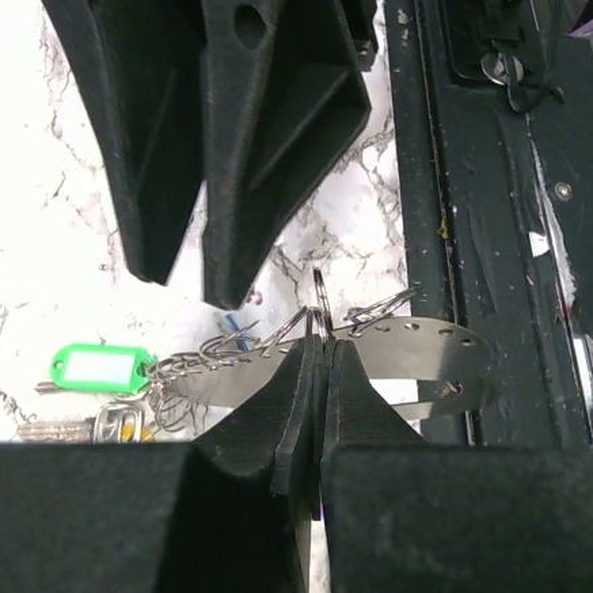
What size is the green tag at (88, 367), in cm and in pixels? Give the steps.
Real size ≈ 4.4 cm
Opposite edges: (50, 365), (145, 371)
Size in the image = √((145 - 50)² + (371 - 365)²) = 95 px
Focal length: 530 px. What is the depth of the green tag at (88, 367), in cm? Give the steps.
Depth = focal length · real size / size in the image = 530 · 4.4 / 95 = 24.5 cm
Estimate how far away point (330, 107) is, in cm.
17.1
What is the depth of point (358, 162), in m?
0.322
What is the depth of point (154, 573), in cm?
3.4
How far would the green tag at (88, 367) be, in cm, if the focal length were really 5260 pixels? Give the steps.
Depth = focal length · real size / size in the image = 5260 · 4.4 / 95 = 243.6 cm
